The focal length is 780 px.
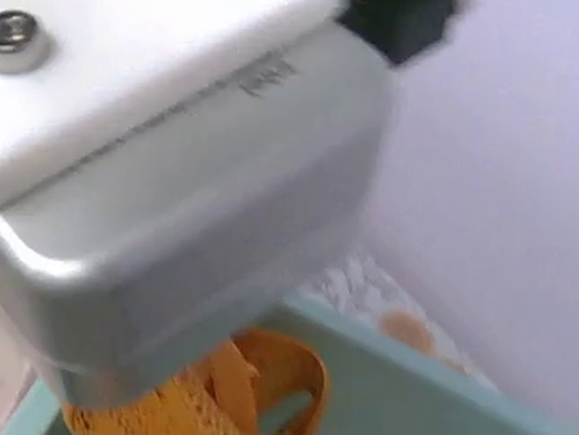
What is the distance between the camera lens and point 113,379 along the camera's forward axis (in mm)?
74

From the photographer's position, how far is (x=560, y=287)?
0.490 meters

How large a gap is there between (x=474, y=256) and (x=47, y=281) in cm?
48.7

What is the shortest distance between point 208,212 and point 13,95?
0.019 meters

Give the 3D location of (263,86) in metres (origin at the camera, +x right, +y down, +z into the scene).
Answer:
(-0.003, -0.011, 0.069)

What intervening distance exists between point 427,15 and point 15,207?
0.154 feet

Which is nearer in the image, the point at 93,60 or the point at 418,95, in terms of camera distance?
the point at 93,60

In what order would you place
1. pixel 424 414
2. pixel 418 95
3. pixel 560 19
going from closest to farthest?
pixel 424 414 < pixel 560 19 < pixel 418 95

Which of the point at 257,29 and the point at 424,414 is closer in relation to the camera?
the point at 257,29

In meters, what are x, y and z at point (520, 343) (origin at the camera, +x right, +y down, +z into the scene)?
(0.144, 0.081, 0.518)

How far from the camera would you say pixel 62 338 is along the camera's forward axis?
6.5cm

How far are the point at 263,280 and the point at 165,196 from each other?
2.0 centimetres

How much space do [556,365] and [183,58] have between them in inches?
18.98

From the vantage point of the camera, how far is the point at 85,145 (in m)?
0.063

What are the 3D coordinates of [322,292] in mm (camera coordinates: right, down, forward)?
(20, 50, 522)

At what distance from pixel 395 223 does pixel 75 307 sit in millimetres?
512

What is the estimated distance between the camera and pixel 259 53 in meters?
0.070

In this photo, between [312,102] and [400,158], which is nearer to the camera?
[312,102]

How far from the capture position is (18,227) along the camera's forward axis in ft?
0.200

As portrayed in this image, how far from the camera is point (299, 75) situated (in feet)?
0.230

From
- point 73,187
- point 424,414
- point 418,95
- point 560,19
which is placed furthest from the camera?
point 418,95

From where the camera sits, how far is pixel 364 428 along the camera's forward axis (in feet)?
1.012

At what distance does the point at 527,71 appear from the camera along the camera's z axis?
18.55 inches
